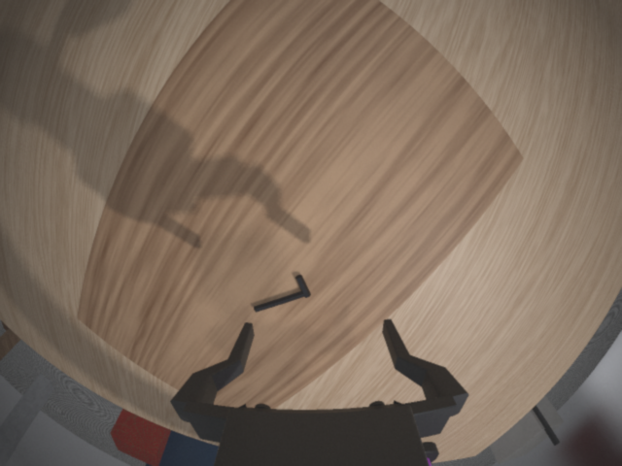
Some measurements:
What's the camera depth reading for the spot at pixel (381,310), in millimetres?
The depth is 195mm.
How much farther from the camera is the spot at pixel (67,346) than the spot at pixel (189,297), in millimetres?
The spot at pixel (67,346) sits 28mm further back.
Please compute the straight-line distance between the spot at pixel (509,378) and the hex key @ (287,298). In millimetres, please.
That's roughly 323mm.
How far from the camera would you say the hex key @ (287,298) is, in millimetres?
That's 184mm.
